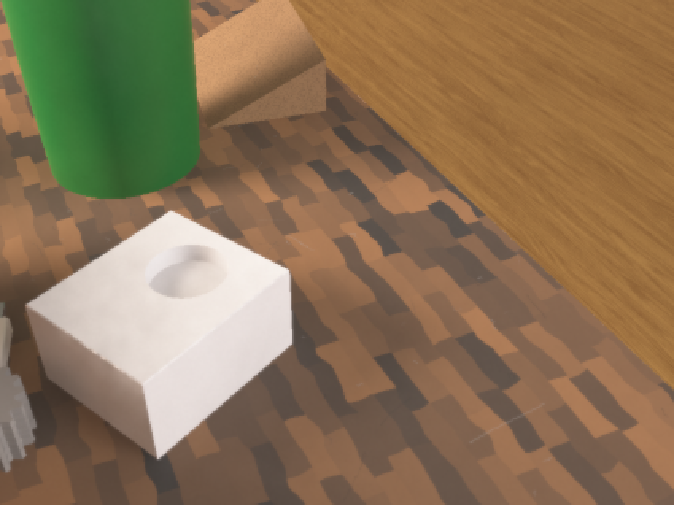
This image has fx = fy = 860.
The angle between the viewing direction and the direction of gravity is 52 deg.
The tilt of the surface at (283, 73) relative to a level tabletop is 24 deg.
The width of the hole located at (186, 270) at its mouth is 0.032 metres.
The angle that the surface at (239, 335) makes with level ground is 90 deg.
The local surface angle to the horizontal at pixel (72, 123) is 88 deg.
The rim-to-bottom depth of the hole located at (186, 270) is 0.008 metres.
